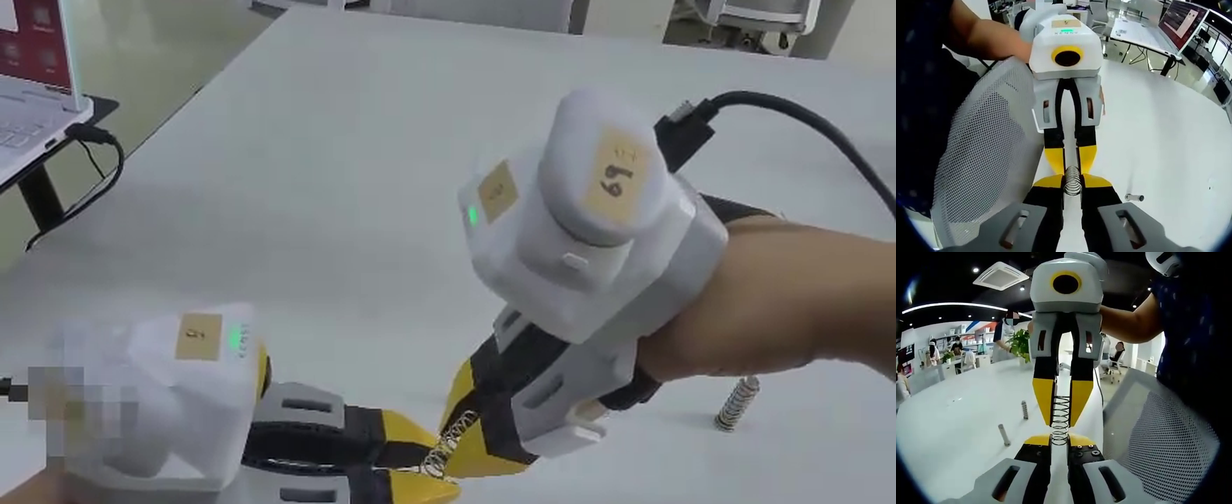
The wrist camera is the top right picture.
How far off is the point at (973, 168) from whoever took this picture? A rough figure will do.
Close to 16 centimeters.
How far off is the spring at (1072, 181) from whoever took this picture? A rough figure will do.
Close to 10 centimeters.
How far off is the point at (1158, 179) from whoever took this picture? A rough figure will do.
Close to 21 centimeters.
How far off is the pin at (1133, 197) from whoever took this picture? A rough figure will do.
Close to 17 centimeters.
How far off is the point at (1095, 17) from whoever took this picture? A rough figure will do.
Close to 141 centimeters.
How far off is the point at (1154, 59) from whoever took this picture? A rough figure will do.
Close to 176 centimeters.
